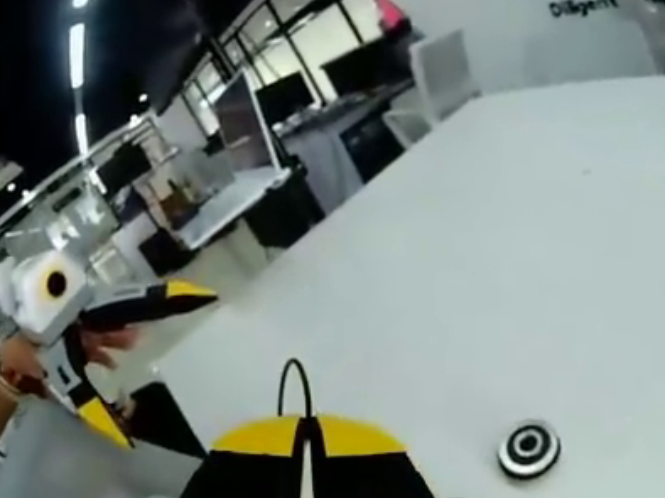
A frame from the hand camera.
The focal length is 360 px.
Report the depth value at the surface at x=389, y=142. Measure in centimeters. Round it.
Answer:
Depth: 234 cm.
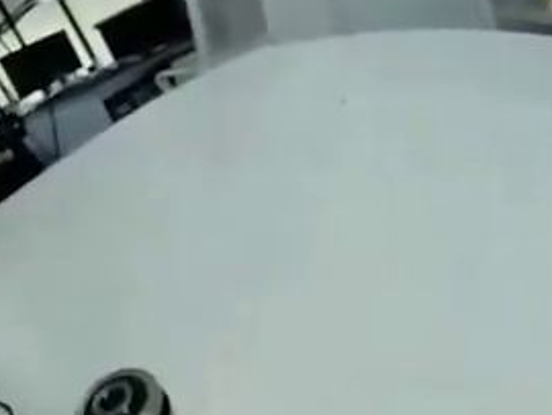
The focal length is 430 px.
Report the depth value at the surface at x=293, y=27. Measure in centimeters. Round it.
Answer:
Depth: 231 cm.
